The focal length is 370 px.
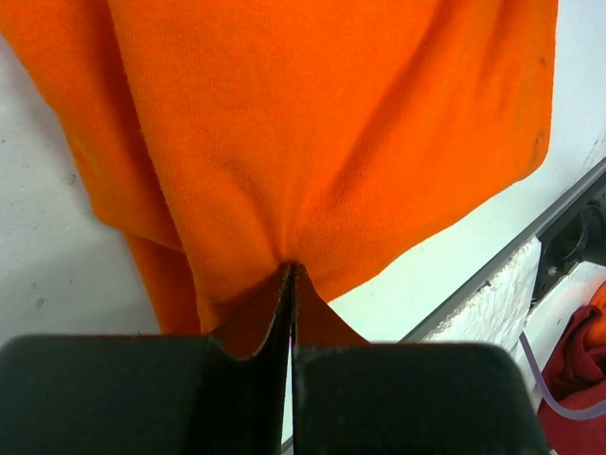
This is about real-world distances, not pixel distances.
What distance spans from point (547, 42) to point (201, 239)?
9.75 inches

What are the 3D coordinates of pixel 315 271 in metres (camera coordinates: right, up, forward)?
(0.003, -0.018, 0.160)

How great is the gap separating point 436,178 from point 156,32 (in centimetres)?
15.5

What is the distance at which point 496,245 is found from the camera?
0.969 ft

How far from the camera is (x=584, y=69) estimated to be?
306 mm

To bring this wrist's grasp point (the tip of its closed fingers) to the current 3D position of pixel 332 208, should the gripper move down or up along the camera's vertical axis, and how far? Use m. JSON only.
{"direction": "up", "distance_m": 0.034}

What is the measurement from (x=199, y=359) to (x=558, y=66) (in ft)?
1.101

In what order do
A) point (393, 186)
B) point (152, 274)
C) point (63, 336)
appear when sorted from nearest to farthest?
point (63, 336) → point (152, 274) → point (393, 186)

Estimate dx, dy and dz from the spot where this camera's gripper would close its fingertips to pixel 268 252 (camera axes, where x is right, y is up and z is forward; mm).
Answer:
(-7, 16, -10)

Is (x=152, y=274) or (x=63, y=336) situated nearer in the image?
(x=63, y=336)

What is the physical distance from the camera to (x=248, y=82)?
11.8cm

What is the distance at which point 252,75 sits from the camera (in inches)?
4.64

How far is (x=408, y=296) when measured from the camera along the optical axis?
0.231 metres

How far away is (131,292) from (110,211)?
0.029 m

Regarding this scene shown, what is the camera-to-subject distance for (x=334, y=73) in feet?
0.458

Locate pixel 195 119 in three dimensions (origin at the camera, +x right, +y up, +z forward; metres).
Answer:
(-0.033, 0.032, 0.108)

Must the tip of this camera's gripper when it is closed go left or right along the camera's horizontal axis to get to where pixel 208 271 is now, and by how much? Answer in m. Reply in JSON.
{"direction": "left", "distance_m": 0.025}

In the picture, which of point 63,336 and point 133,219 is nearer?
point 63,336

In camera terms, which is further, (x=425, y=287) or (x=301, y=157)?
(x=425, y=287)

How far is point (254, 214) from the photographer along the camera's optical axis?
0.129 metres

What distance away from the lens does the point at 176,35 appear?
97mm

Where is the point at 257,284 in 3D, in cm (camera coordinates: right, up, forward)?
(-2.0, -2.0, 13.9)

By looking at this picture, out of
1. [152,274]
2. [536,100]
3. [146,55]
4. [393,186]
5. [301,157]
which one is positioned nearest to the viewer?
[146,55]

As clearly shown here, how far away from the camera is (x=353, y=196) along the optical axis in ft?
0.529

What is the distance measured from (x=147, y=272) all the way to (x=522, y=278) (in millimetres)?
325

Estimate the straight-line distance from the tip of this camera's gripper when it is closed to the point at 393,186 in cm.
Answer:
7.3

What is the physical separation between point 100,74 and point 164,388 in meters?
0.090
